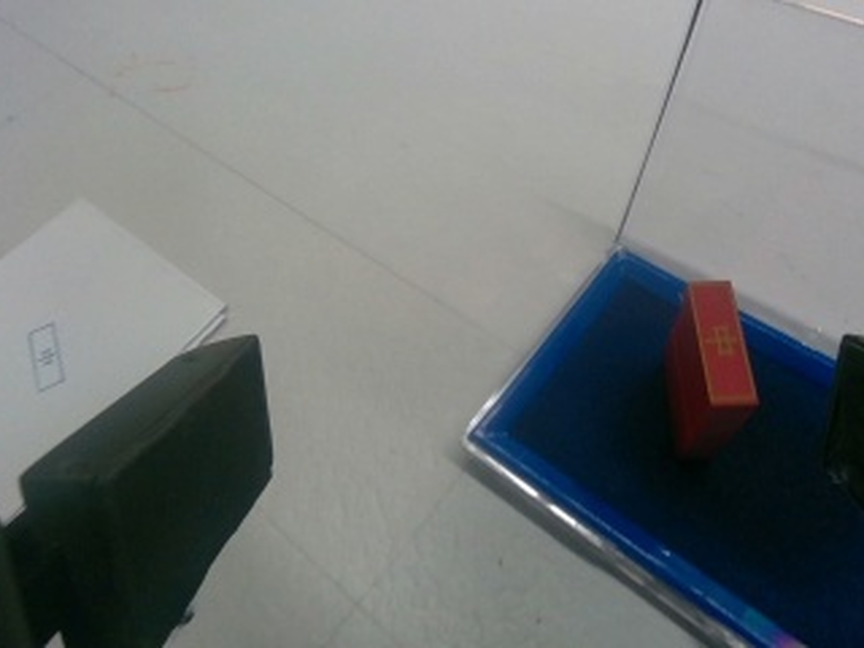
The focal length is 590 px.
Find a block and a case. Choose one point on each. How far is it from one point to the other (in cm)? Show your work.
Block: pixel (708, 368), depth ≈ 13.1 cm
Case: pixel (622, 446), depth ≈ 16.7 cm
Offset across the image ≈ 2.7 cm
Depth offset = 16.7 − 13.1 = 3.6 cm
Distance = √(offset across the image² + depth offset²) = √(2.7² + 3.6²) = 4.5 cm
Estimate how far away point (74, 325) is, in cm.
22.8
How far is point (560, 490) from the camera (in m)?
0.16
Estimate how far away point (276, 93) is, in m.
0.29
